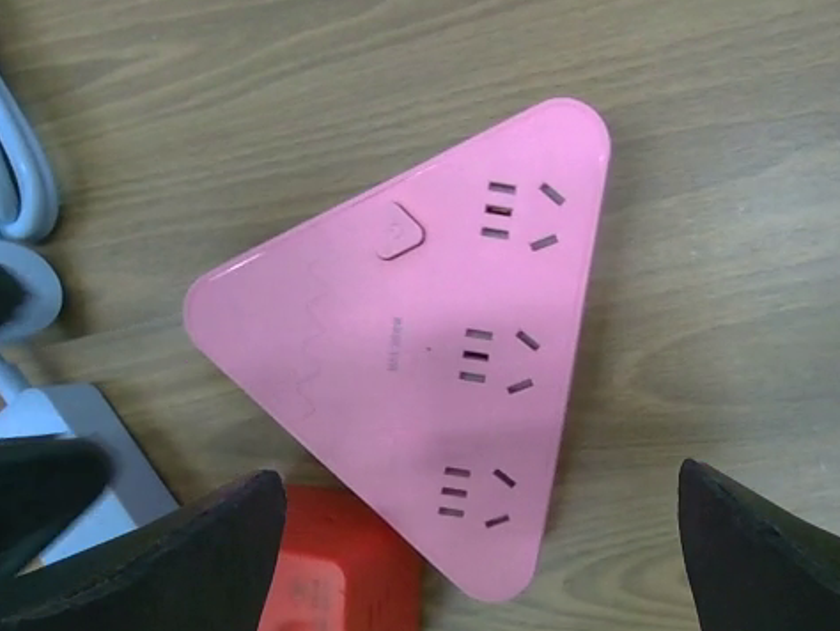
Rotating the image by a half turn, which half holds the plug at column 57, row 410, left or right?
right
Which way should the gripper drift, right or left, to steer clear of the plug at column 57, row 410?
right
